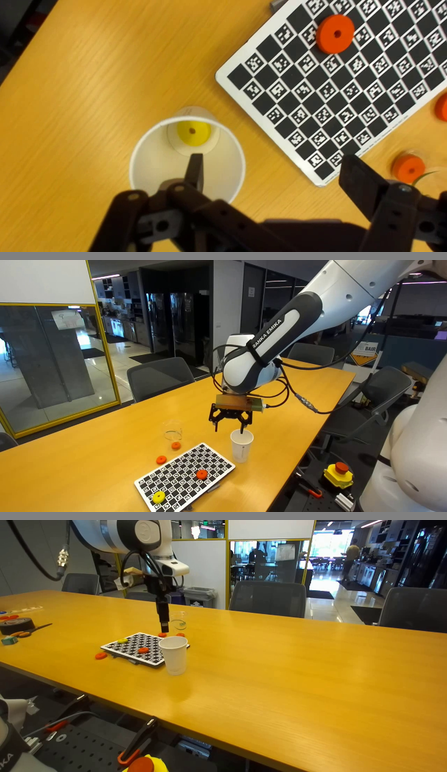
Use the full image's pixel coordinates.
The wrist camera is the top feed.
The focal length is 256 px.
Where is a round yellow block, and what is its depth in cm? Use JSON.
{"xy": [195, 137], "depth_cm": 29.1}
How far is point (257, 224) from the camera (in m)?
0.087
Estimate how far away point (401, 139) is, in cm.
32.3
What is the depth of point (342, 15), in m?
0.248
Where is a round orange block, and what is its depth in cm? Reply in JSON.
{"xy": [405, 167], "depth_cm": 32.1}
